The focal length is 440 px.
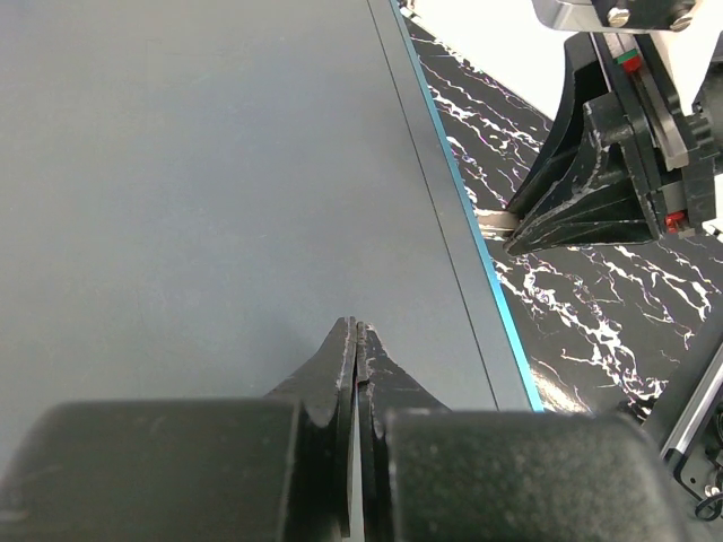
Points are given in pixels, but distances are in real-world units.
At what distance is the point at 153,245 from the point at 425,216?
0.456 ft

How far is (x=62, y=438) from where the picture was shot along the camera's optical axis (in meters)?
0.03

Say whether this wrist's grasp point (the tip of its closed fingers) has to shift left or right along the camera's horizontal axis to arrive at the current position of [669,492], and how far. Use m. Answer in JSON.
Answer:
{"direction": "right", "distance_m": 0.024}

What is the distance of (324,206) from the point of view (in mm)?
233

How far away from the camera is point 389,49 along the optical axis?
289mm

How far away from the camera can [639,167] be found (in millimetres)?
178

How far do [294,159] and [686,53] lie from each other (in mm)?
177

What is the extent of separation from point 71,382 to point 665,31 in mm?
258

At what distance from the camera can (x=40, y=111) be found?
249 millimetres

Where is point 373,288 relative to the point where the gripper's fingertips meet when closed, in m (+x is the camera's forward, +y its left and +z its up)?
(0.065, -0.007, 0.013)

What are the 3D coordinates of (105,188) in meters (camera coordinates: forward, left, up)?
(0.230, 0.136, 0.046)

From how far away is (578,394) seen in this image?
20.95 inches

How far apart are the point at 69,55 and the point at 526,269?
20.83 inches

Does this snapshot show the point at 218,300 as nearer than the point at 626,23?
No

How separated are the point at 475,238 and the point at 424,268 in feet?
0.11

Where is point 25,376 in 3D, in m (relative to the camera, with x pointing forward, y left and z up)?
(0.186, 0.144, -0.043)

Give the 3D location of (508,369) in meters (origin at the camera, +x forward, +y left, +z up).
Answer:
(0.200, -0.066, -0.043)

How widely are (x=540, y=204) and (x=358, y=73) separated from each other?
0.14 meters

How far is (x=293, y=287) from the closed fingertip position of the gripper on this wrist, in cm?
7.1

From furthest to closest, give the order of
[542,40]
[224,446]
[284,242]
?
[542,40], [284,242], [224,446]

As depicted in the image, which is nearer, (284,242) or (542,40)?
(284,242)

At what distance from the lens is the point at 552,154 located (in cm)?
22.8

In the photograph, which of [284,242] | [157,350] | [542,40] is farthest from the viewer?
[542,40]

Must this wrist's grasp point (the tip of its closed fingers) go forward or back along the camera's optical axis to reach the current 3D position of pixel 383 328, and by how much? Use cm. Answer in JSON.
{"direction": "forward", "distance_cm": 5.6}

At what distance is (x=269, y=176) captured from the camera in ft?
0.79

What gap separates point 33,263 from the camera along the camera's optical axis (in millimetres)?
209

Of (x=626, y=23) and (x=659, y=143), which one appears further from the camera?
(x=659, y=143)
